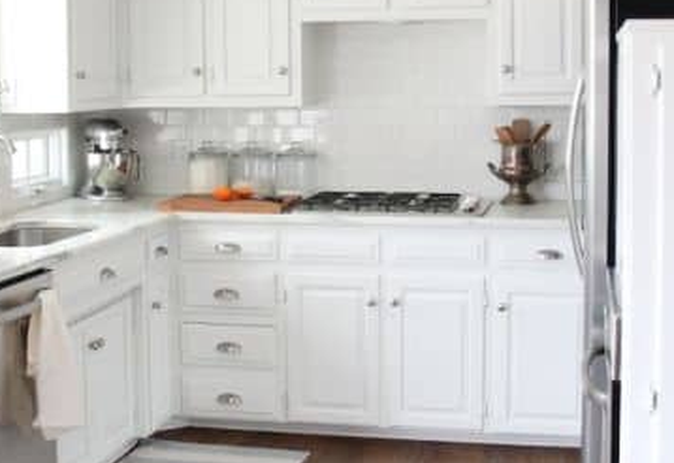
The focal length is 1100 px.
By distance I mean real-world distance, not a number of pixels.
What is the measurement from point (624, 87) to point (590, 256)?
2.61 feet

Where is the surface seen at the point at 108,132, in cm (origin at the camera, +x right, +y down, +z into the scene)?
(-103, -45, 496)

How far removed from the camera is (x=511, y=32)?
4532 millimetres

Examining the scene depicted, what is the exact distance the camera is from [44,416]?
3366 mm

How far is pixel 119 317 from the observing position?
4172 millimetres

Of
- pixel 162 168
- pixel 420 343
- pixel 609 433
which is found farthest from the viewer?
pixel 162 168

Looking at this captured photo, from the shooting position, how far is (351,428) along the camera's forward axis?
4.56 meters

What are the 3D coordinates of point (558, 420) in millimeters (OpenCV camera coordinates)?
(868, 739, 4324)

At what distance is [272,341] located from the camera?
179 inches

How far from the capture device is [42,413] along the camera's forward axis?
11.0 feet

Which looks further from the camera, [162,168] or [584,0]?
[162,168]

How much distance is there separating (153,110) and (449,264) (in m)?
1.73

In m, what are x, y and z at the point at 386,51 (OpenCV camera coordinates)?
(0.23, -0.83, 4.98)

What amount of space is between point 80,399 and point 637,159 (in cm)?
192

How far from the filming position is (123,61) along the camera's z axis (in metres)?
4.91

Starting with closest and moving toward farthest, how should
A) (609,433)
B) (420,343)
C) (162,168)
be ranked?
1. (609,433)
2. (420,343)
3. (162,168)

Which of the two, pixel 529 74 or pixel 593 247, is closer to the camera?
pixel 593 247

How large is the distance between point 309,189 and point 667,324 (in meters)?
2.83

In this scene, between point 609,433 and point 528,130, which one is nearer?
point 609,433

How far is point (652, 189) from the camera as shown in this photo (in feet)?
7.91

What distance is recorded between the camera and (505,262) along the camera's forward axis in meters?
4.28

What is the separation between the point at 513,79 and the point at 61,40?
1863 millimetres

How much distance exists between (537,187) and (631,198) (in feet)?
8.01
